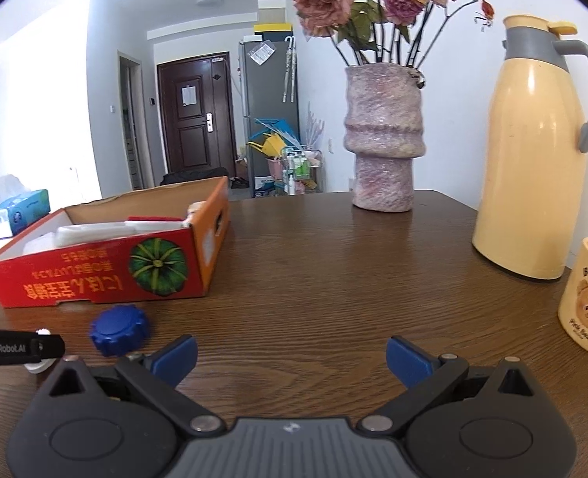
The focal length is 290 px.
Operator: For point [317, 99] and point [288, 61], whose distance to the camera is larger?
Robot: point [288, 61]
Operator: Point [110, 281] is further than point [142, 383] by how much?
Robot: 17.3 cm
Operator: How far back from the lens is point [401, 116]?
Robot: 37.8 cm
